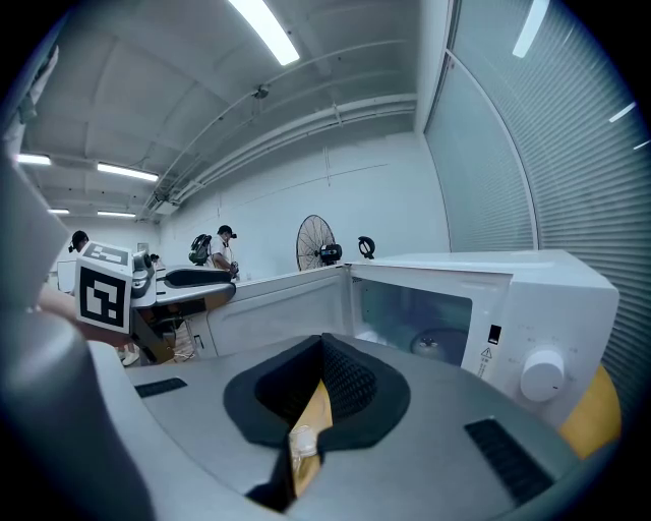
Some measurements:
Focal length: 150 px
camera-to-pixel column 209, row 205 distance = 275 cm
camera-to-pixel column 451, row 303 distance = 36 cm
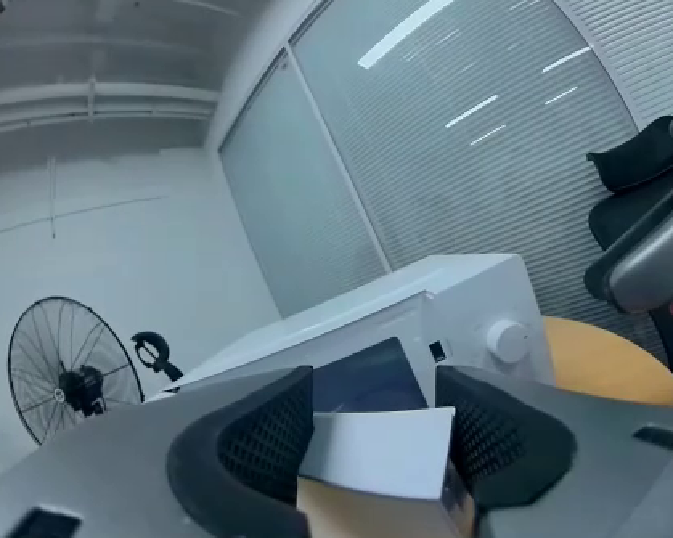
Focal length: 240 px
camera-to-pixel column 442, row 280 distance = 22 cm
camera-to-pixel column 307, row 39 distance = 98 cm
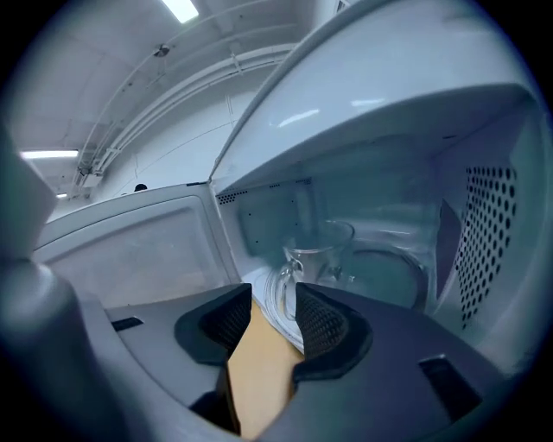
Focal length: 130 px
camera-to-pixel column 170, row 113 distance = 156 cm
camera-to-pixel column 264, row 206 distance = 29 cm
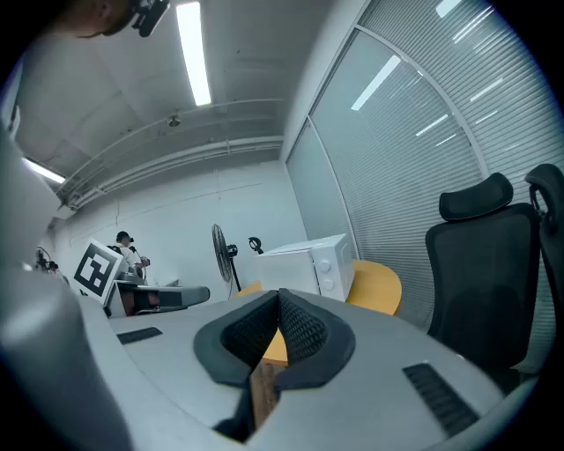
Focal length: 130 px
camera-to-pixel column 305, row 268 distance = 52 cm
camera-to-pixel column 240, row 213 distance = 223 cm
